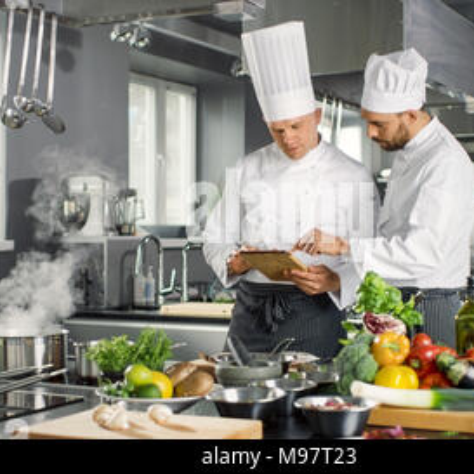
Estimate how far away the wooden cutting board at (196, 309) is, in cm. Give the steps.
Opposite edges: (160, 308), (232, 310)
True size ~ 36.5 cm
Apparent size = sqrt((232 - 160)**2 + (310 - 308)**2) = 72 px
Focal length ~ 920 px
Distance from the camera = focal length * true size / apparent size = 920 * 36.5 / 72 = 466.4 cm
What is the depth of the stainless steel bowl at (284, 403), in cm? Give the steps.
Opposite edges: (252, 384), (317, 384)
True size ~ 13.5 cm
Apparent size = 317 - 252 = 65 px
Distance from the camera = focal length * true size / apparent size = 920 * 13.5 / 65 = 191.1 cm
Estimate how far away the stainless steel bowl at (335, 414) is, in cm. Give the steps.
Opposite edges: (294, 404), (376, 404)
True size ~ 14.7 cm
Apparent size = 376 - 294 = 82 px
Distance from the camera = focal length * true size / apparent size = 920 * 14.7 / 82 = 164.9 cm
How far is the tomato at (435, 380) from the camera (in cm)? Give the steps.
Opposite edges: (419, 385), (451, 384)
True size ~ 6.5 cm
Apparent size = sqrt((451 - 419)**2 + (385 - 384)**2) = 32 px
Distance from the camera = focal length * true size / apparent size = 920 * 6.5 / 32 = 186.9 cm
